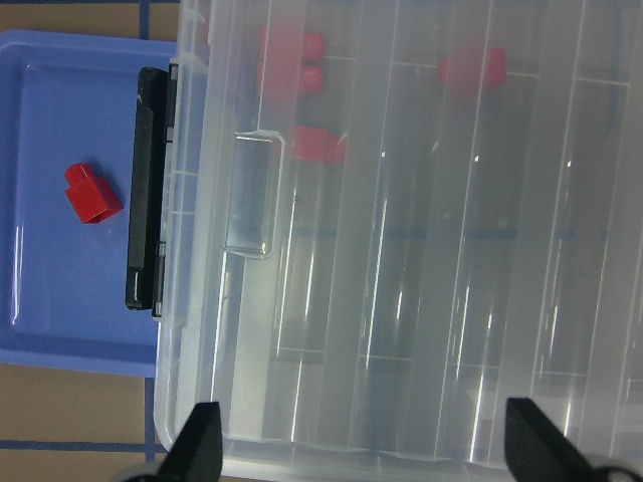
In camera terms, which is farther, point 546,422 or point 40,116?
point 40,116

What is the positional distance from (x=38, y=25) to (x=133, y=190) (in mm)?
274

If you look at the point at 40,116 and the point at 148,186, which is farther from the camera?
the point at 40,116

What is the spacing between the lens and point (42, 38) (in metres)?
0.453

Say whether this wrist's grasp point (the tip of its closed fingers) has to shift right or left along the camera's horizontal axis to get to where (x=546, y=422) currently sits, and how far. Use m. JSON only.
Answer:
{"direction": "right", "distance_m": 0.048}

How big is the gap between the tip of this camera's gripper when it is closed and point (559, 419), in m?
0.189

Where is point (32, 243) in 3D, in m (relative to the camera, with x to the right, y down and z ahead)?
(-0.308, 0.004, 0.486)

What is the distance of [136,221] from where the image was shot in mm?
335

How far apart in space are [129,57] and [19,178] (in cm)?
17.1

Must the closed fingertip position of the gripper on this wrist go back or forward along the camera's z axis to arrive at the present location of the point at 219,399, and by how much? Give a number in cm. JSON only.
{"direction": "forward", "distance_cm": 17.5}

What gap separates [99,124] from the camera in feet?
1.564

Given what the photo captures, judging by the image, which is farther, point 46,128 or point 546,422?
point 46,128

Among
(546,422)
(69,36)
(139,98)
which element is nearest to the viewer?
(546,422)

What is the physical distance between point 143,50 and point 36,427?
16.36 inches

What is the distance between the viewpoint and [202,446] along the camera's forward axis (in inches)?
4.91

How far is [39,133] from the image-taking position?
0.478 metres

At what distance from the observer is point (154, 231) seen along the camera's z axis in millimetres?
336

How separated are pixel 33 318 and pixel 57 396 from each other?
0.288 feet

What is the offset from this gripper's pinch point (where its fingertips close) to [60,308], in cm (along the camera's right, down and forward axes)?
(-29.3, 1.4, 33.1)

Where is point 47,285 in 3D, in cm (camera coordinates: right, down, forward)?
(-29.4, 4.8, 49.0)

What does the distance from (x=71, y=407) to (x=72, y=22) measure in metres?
0.403

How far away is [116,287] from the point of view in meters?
0.489

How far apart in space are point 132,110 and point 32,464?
400 mm

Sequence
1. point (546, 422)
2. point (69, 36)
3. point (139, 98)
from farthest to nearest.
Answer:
1. point (69, 36)
2. point (139, 98)
3. point (546, 422)

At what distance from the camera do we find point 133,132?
47.7 centimetres

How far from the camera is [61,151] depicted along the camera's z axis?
479 millimetres

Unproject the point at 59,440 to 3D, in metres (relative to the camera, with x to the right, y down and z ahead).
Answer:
(-0.290, 0.218, 0.504)
